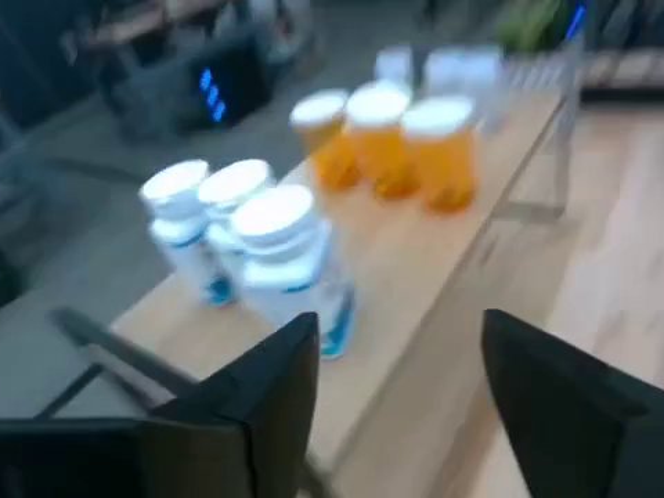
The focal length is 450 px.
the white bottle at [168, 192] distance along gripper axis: 5.8 inches.
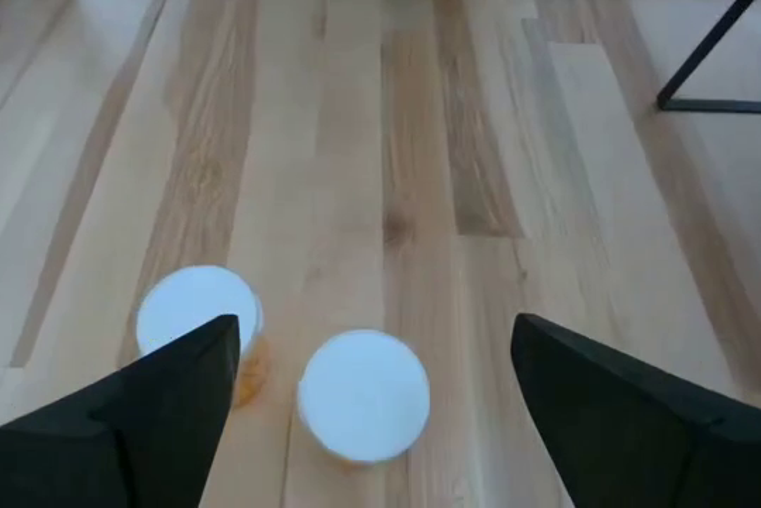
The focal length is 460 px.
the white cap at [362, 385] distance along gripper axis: 1.5 inches.
